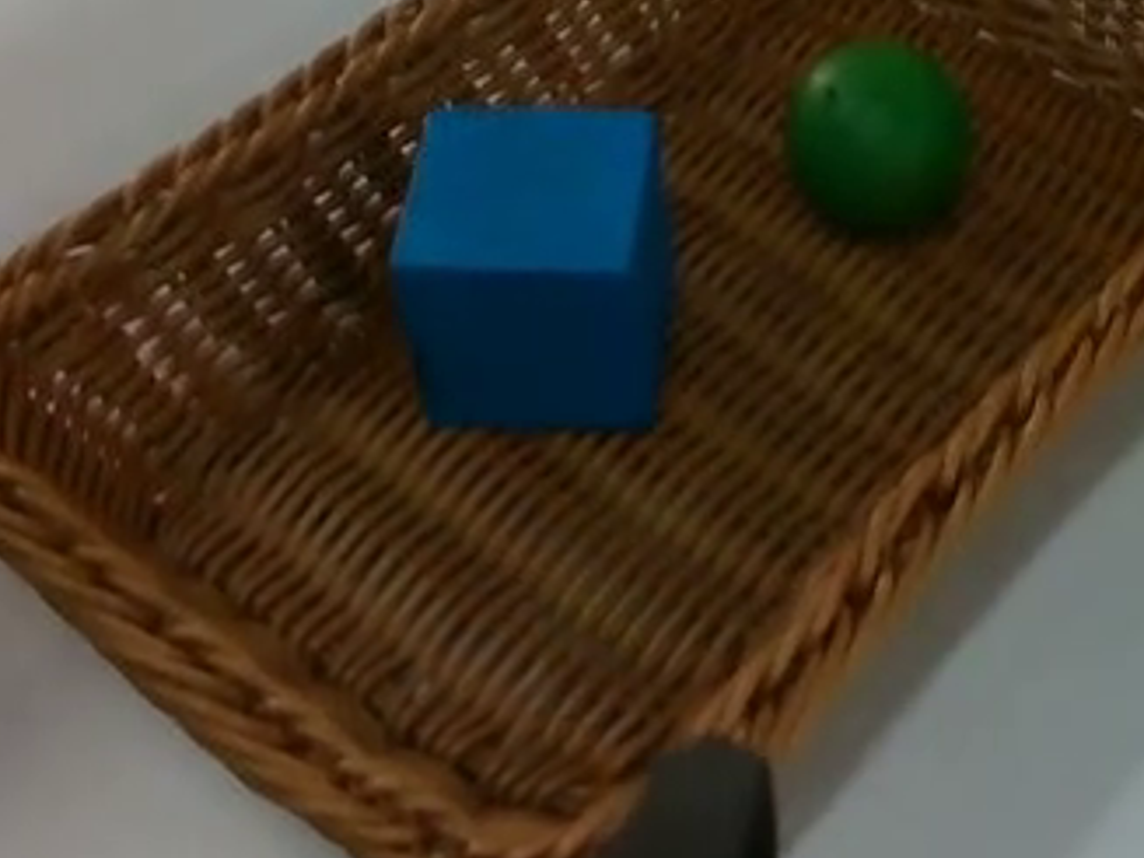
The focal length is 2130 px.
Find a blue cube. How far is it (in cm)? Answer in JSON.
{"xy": [537, 218], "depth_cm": 44.0}
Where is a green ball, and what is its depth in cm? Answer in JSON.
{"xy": [879, 113], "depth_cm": 48.5}
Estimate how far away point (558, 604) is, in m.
0.45
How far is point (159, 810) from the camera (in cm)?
42.5
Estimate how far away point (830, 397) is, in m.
0.48
